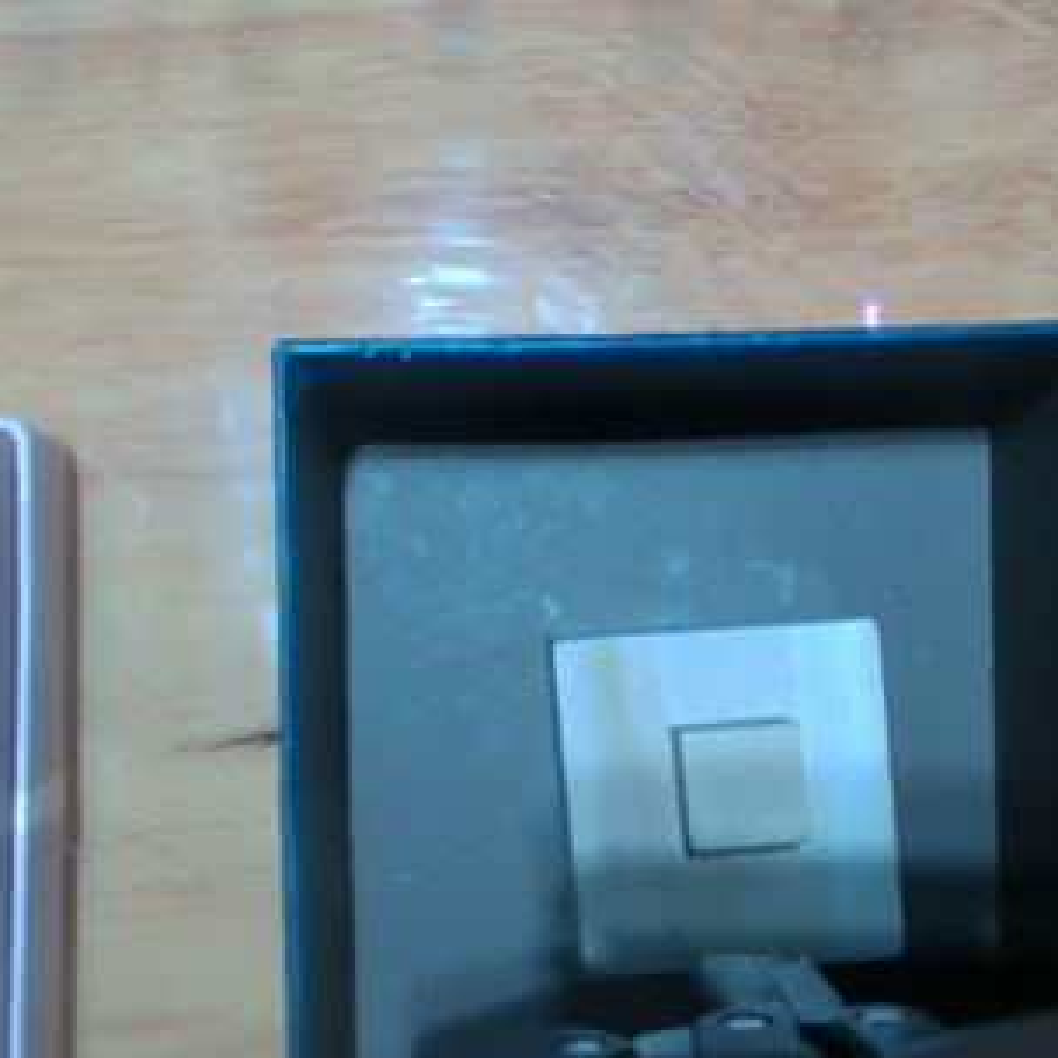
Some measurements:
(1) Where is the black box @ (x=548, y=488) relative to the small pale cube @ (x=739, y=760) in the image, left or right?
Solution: left
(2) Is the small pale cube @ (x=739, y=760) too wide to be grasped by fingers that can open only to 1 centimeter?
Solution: yes
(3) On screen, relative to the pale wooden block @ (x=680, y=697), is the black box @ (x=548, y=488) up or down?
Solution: up
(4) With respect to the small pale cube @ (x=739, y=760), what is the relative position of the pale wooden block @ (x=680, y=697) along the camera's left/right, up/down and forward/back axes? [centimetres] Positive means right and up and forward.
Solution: -1.0, 1.1, 0.4
